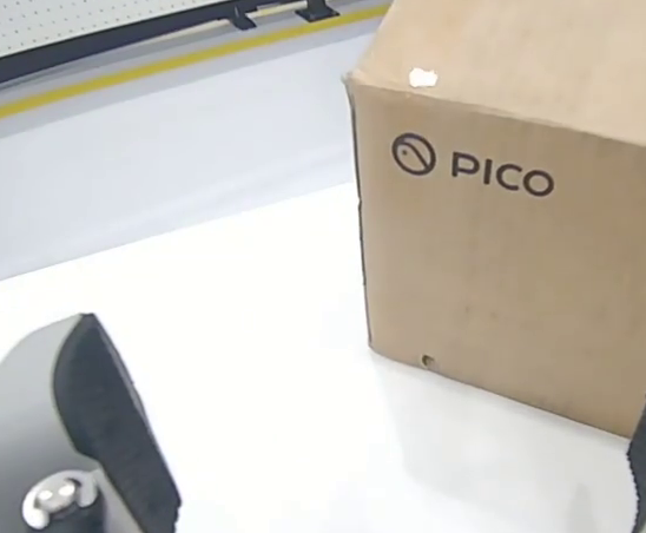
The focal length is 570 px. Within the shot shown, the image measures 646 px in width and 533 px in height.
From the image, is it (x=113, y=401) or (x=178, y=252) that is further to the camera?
(x=178, y=252)

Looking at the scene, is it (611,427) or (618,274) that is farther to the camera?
(611,427)

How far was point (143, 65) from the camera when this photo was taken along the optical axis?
6.981ft

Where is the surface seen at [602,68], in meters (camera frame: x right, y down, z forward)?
(0.094, -0.067, 0.188)

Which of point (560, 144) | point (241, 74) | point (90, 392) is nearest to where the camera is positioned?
point (90, 392)

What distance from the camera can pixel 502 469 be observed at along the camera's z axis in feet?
0.86

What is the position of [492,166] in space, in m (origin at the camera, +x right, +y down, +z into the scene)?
(0.060, -0.035, 0.200)

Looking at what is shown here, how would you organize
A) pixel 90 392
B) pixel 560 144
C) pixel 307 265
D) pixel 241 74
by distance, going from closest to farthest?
pixel 90 392 → pixel 560 144 → pixel 307 265 → pixel 241 74

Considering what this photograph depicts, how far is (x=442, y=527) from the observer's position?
24.6 cm

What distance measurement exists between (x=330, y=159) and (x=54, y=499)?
156.8 centimetres

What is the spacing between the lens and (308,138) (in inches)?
66.99

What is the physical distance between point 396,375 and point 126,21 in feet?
6.89

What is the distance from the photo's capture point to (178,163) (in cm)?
166.3

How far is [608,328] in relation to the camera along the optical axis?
0.725ft

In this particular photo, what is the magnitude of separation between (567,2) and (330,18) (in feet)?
7.45

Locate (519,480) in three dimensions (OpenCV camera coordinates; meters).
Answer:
(0.095, 0.104, 0.257)

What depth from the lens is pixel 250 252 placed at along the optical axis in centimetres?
40.3

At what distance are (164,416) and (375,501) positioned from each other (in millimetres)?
126

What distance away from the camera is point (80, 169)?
168.1cm

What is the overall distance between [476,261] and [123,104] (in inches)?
75.55

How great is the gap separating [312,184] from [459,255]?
1309mm

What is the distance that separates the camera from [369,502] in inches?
10.22
